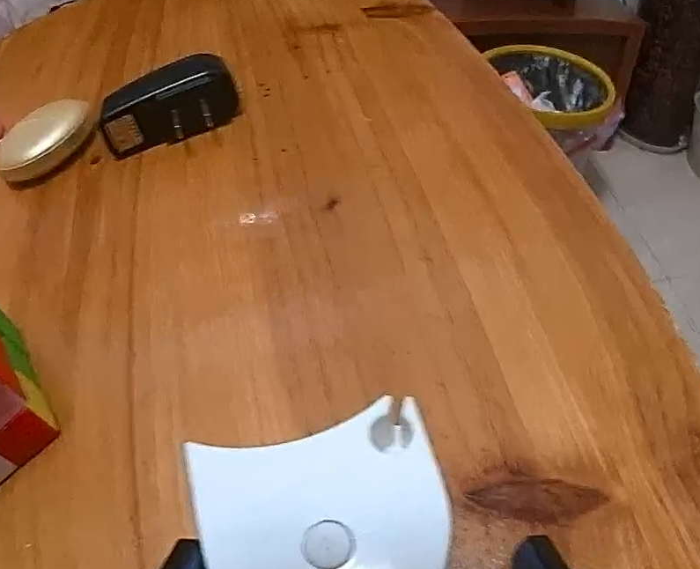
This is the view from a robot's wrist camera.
Is the yellow bin at (x=550, y=77) or is the black power adapter at (x=171, y=105) the farther one from the camera? Answer: the yellow bin
The wooden table at (x=402, y=224): more than 40 centimeters from the lens or not? Yes or no? Answer: no
Between the gold round case at (x=46, y=140) and pixel (x=98, y=380), which is at greater depth? Answer: the gold round case at (x=46, y=140)
